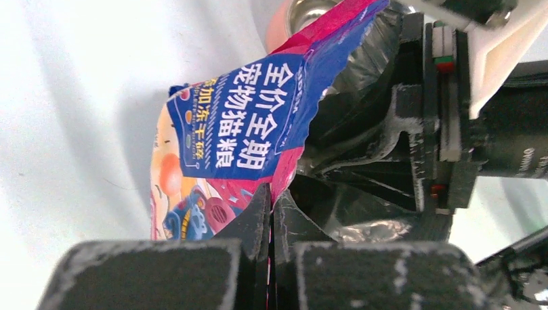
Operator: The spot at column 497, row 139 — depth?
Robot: That's 126 millimeters.
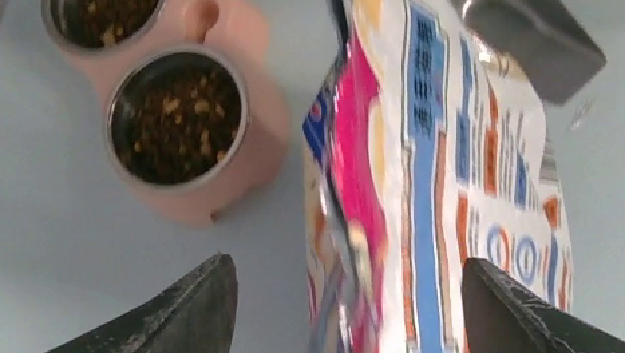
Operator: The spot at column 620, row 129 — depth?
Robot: That's 437 millimeters.
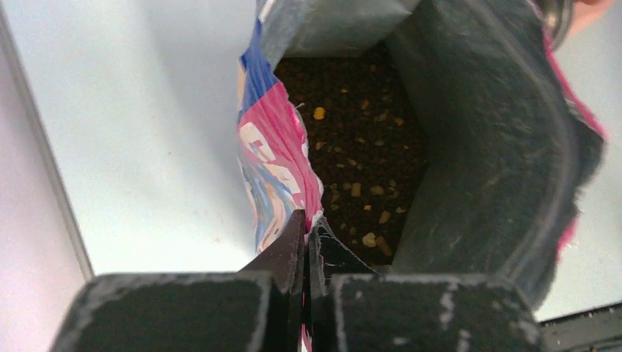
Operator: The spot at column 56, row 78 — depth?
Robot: That's 386 millimeters.
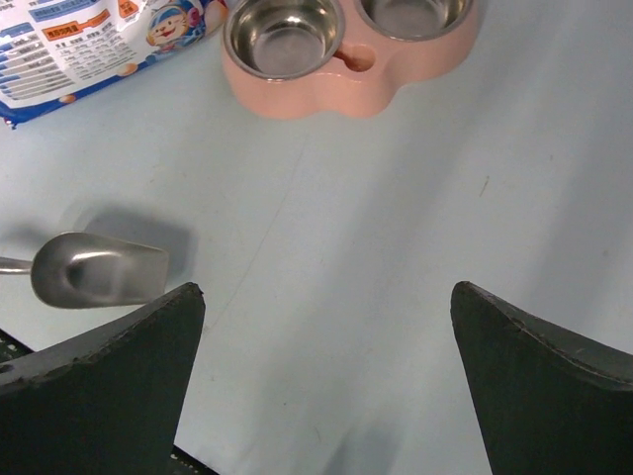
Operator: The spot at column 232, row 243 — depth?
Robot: That's 467 millimeters.
